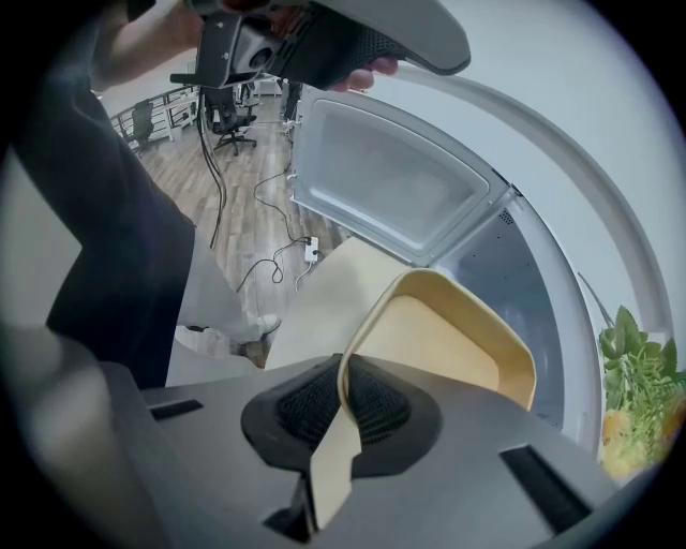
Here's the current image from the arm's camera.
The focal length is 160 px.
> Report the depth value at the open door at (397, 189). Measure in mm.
255 millimetres
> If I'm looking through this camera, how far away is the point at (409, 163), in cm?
20.9 centimetres
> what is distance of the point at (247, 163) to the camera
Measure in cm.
161.8 centimetres
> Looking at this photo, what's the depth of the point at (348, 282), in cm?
31.0 centimetres
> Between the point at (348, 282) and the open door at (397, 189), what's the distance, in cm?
19.2 centimetres
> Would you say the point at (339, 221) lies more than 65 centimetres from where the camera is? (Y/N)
N
